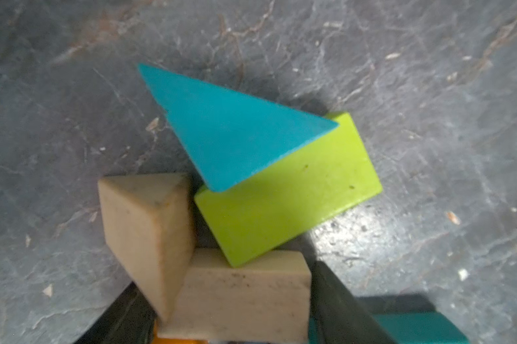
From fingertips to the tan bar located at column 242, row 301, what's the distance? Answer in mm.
13 mm

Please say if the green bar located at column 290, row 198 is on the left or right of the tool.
right

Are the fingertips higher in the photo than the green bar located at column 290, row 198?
no

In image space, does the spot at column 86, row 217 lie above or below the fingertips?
above

